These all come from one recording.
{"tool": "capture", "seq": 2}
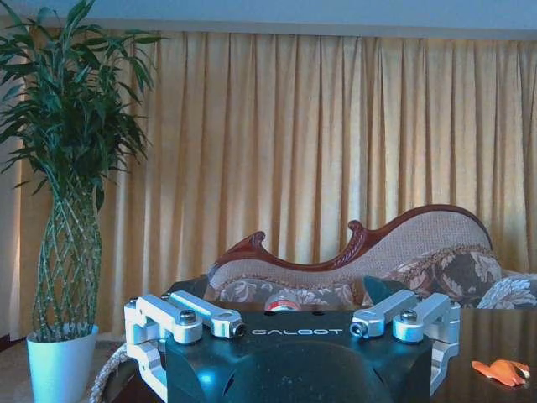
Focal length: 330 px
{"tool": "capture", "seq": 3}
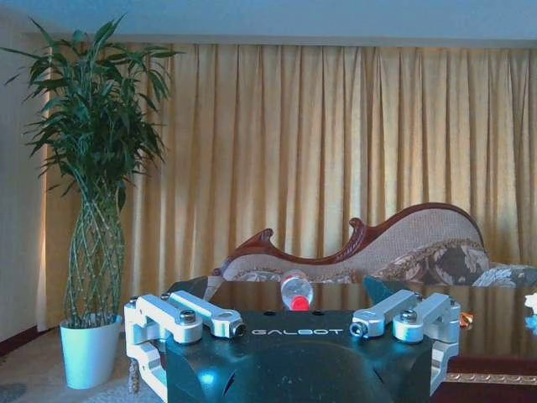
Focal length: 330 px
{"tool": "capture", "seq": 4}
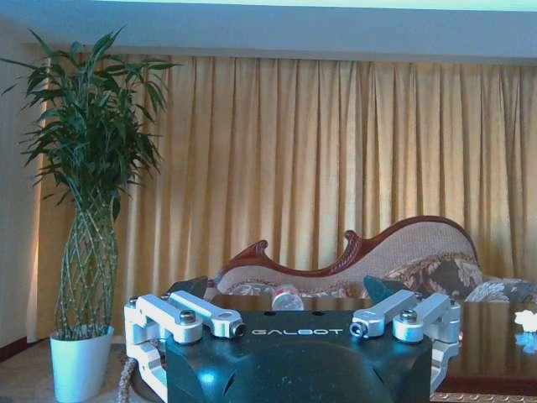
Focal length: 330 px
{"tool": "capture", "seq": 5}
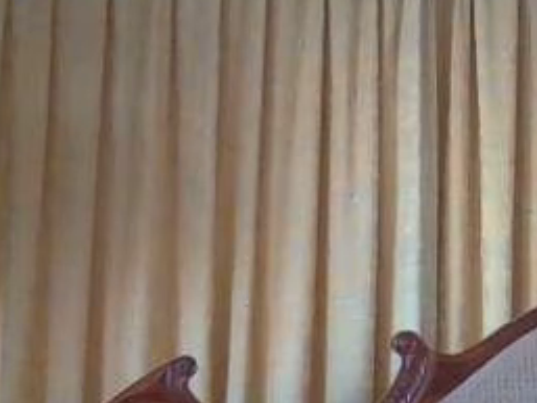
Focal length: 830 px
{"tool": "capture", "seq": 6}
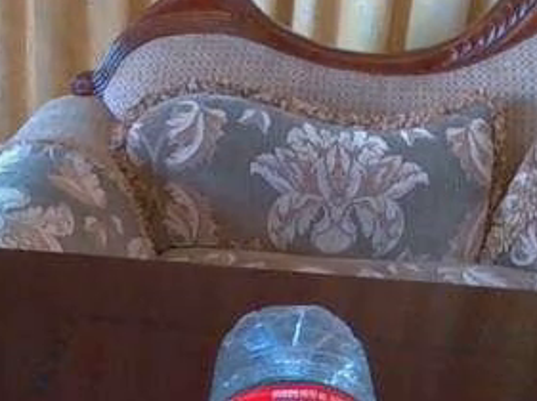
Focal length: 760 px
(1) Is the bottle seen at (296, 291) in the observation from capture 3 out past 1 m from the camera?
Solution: no
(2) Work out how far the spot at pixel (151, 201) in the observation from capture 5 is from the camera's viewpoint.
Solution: 2.60 m
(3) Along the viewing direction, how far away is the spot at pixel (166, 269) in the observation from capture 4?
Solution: 2.60 m
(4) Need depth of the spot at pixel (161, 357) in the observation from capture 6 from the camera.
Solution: 0.38 m
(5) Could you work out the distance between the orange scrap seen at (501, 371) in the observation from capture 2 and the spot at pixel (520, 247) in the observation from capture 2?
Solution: 2.52 m
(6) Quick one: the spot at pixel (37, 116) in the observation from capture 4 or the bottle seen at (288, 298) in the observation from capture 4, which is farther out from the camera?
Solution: the spot at pixel (37, 116) in the observation from capture 4
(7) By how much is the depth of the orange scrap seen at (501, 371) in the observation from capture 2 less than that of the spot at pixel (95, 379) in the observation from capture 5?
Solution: 2.07 m
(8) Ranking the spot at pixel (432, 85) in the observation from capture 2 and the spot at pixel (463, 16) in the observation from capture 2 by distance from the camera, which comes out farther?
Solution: the spot at pixel (432, 85) in the observation from capture 2
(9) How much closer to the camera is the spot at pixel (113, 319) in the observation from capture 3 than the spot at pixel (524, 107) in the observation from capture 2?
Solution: 0.49 m
